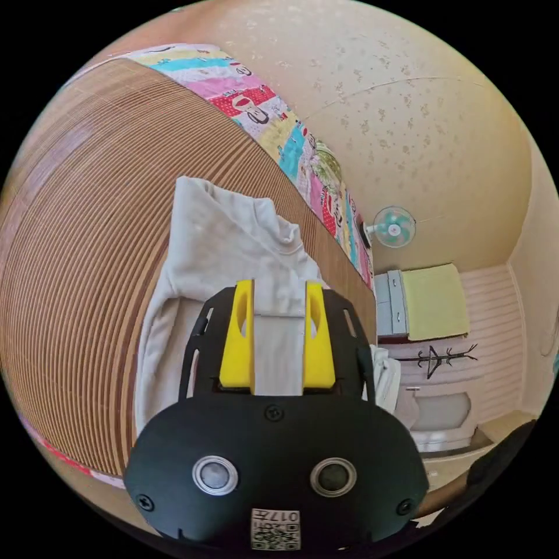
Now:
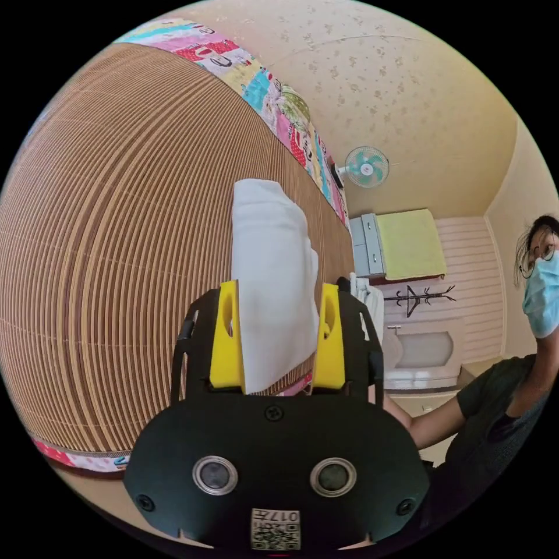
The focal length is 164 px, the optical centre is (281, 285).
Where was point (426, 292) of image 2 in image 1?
[448, 352]
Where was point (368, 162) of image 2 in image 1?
[395, 222]
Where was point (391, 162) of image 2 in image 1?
[417, 220]
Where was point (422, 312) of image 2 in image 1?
[442, 373]
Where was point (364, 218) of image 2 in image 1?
[390, 275]
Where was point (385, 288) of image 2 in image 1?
[406, 348]
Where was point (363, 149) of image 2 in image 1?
[391, 209]
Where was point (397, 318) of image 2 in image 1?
[417, 379]
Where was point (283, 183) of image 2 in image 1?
[313, 257]
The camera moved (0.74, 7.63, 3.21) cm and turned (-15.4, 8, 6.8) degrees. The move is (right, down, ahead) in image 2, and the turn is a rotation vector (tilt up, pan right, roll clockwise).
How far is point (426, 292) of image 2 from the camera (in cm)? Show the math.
Same point in image 1: (448, 352)
Lens distortion: too large to triangulate
Estimated depth ≈ 169.4 cm
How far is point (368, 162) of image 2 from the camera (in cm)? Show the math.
Same point in image 1: (395, 222)
Lens distortion: too large to triangulate
Estimated depth ≈ 84.1 cm
